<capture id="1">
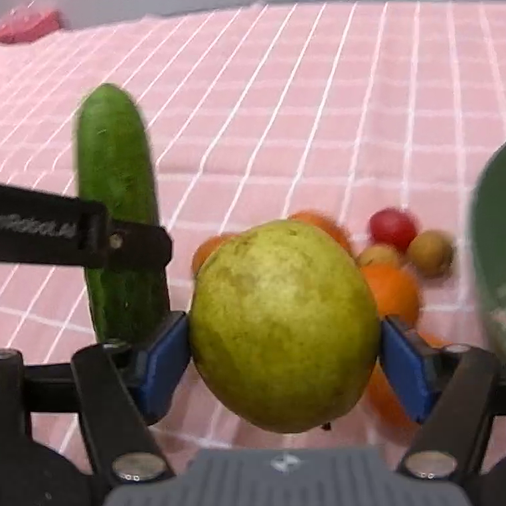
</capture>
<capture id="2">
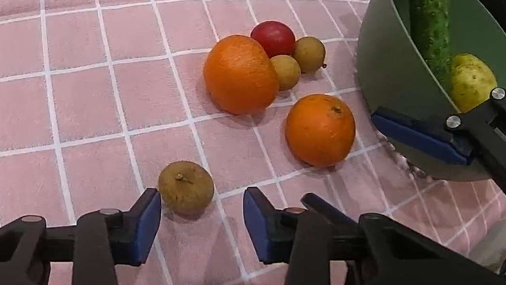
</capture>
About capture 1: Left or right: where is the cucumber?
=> left
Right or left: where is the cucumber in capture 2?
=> right
